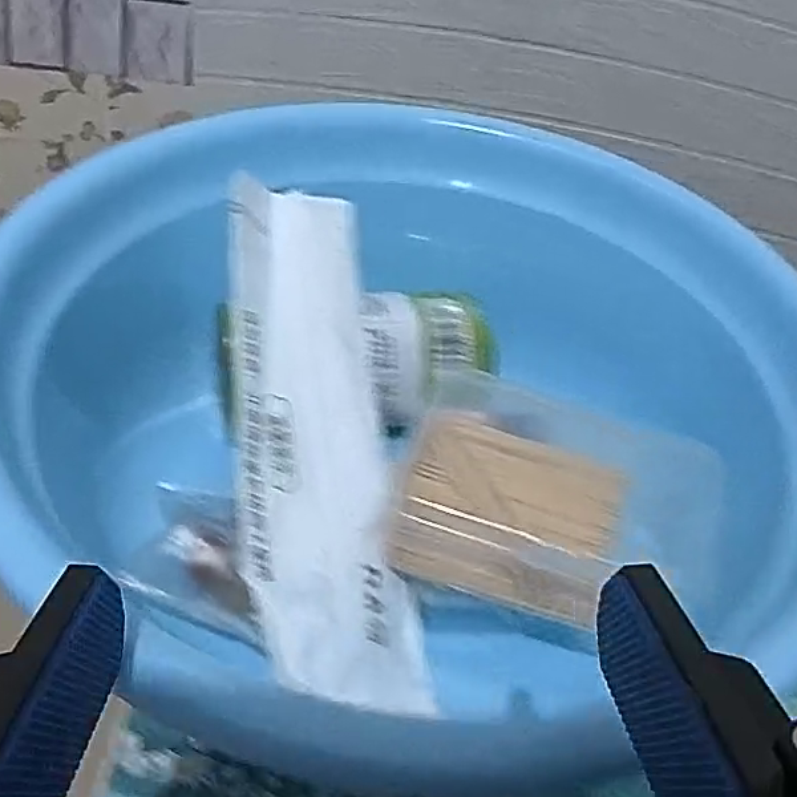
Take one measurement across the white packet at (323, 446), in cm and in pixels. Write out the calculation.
Physical size: about 4.3 cm
Endpoints: (238, 461), (380, 437)
Size in pixels = sqrt((380 - 238)^2 + (461 - 437)^2) = 144 px
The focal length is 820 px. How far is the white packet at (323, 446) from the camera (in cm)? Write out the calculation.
Distance = focal length * physical size / size in pixels = 820 * 4.3 / 144 = 24.5 cm
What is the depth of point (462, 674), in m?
0.223
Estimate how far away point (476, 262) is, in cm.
31.5
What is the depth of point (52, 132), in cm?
87.2
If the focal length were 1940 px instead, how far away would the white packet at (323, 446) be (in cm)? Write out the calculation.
Distance = focal length * physical size / size in pixels = 1940 * 4.3 / 144 = 57.9 cm
